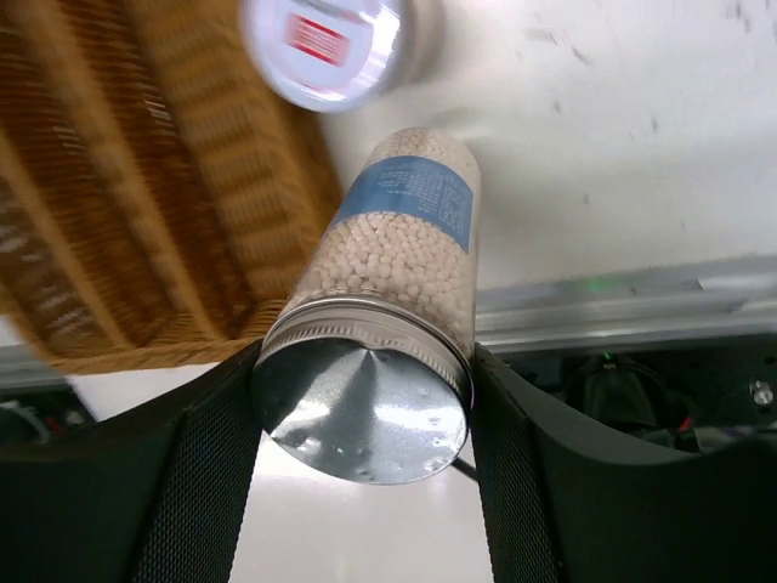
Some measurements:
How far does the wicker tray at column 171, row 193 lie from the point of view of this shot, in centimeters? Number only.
29.6

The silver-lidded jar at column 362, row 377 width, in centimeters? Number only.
5.2

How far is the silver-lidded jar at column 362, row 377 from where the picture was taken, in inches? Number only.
4.4

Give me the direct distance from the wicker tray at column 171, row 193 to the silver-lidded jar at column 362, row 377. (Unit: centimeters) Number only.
24.0

